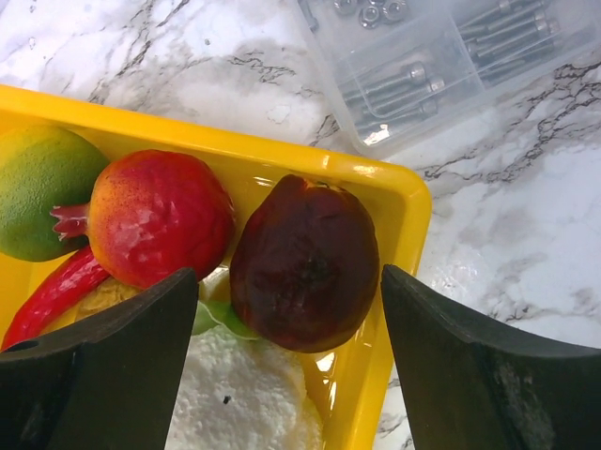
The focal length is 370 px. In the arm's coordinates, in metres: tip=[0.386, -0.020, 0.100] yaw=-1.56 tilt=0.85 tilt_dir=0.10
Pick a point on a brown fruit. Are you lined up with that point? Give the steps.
Brown fruit: at (305, 266)
Spot straight below the gripper: (292, 270)
Offset right in the image ≈ 0.006 m
Offset up in the image ≈ 0.002 m
Image right, in the arm's axes = (cos(yaw), sin(yaw)) = (cos(-1.56), sin(-1.56)) = (0.011, -1.000)
Image up, in the arm's axes = (-sin(yaw), cos(yaw)) = (1.000, 0.011)
Move = offset right × image right + offset up × image up = 0.006 × (0.011, -1.000) + 0.002 × (1.000, 0.011) = (0.002, -0.006) m
Target = tip + move = (0.386, -0.020) + (0.002, -0.006) = (0.388, -0.026) m
Distance to move = √(0.002² + (-0.006)²) = 0.006 m
Lined up (within 0.02 m)? 0.006 < 0.02, so yes
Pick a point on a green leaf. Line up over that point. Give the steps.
Green leaf: at (213, 313)
Spot straight below the gripper: (292, 270)
Offset right in the image ≈ -0.039 m
Offset up in the image ≈ -0.022 m
Image right, in the arm's axes = (cos(yaw), sin(yaw)) = (cos(-1.56), sin(-1.56)) = (0.011, -1.000)
Image up, in the arm's axes = (-sin(yaw), cos(yaw)) = (1.000, 0.011)
Move = offset right × image right + offset up × image up = -0.039 × (0.011, -1.000) + (-0.022) × (1.000, 0.011) = (-0.022, 0.039) m
Target = tip + move = (0.386, -0.020) + (-0.022, 0.039) = (0.364, 0.019) m
Distance to move = √((-0.022)² + 0.039²) = 0.045 m
Lined up before the move (within 0.02 m)? 0.045 ≥ 0.02, so no
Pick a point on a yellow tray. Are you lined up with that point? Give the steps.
Yellow tray: at (401, 206)
Spot straight below the gripper: (292, 270)
Offset right in the image ≈ 0.048 m
Offset up in the image ≈ 0.027 m
Image right, in the arm's axes = (cos(yaw), sin(yaw)) = (cos(-1.56), sin(-1.56)) = (0.011, -1.000)
Image up, in the arm's axes = (-sin(yaw), cos(yaw)) = (1.000, 0.011)
Move = offset right × image right + offset up × image up = 0.048 × (0.011, -1.000) + 0.027 × (1.000, 0.011) = (0.028, -0.048) m
Target = tip + move = (0.386, -0.020) + (0.028, -0.048) = (0.414, -0.068) m
Distance to move = √(0.028² + (-0.048)²) = 0.056 m
Lined up (within 0.02 m)? 0.056 ≥ 0.02, so no
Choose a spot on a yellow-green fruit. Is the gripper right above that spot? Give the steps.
Yellow-green fruit: at (51, 168)
Spot straight below the gripper: (292, 270)
Offset right in the image ≈ -0.118 m
Offset up in the image ≈ 0.049 m
Image right, in the arm's axes = (cos(yaw), sin(yaw)) = (cos(-1.56), sin(-1.56)) = (0.011, -1.000)
Image up, in the arm's axes = (-sin(yaw), cos(yaw)) = (1.000, 0.011)
Move = offset right × image right + offset up × image up = -0.118 × (0.011, -1.000) + 0.049 × (1.000, 0.011) = (0.048, 0.119) m
Target = tip + move = (0.386, -0.020) + (0.048, 0.119) = (0.434, 0.099) m
Distance to move = √(0.048² + 0.119²) = 0.128 m
Lined up (within 0.02 m)? 0.128 ≥ 0.02, so no
